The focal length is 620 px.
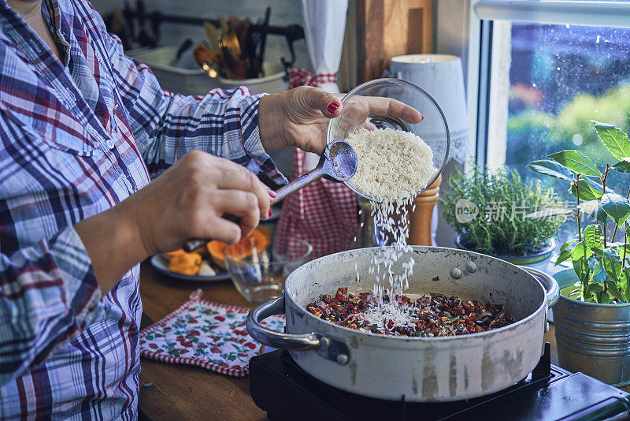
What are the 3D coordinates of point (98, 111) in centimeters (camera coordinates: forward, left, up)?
(91, 32, 15)

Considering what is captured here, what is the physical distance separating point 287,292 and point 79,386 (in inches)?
11.5

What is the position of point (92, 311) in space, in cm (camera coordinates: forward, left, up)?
(67, 24, -11)

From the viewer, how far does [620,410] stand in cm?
79

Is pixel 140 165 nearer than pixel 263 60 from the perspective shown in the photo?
Yes

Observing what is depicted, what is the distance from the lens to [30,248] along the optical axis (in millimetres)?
652

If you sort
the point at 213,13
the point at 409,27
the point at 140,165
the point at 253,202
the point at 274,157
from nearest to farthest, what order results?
the point at 253,202
the point at 140,165
the point at 409,27
the point at 274,157
the point at 213,13

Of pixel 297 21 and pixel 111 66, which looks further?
pixel 297 21

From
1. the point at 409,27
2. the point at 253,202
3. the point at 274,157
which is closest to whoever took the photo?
the point at 253,202

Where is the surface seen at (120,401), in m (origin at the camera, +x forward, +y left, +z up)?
(0.89, 0.28, -0.27)

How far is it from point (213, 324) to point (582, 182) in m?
0.77

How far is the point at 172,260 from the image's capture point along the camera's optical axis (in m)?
1.57

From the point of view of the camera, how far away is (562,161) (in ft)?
3.43

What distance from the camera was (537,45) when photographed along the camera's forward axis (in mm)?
1440

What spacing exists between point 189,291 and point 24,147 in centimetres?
82

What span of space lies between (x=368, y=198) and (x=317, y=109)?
180 mm

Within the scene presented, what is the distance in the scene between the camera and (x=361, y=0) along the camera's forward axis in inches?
61.4

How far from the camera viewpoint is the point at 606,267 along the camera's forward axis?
3.27ft

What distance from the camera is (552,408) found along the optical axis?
772 mm

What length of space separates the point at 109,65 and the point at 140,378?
0.56m

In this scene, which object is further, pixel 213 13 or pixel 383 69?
pixel 213 13

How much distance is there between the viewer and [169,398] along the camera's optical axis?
1.06m

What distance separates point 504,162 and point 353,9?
62 cm
